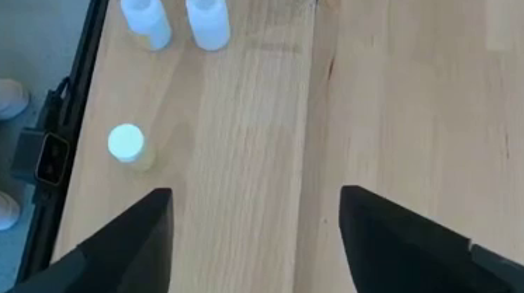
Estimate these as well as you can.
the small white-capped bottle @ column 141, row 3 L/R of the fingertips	left
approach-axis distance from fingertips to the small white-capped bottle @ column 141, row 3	28.2 cm
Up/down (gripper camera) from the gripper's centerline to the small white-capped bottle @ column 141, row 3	up
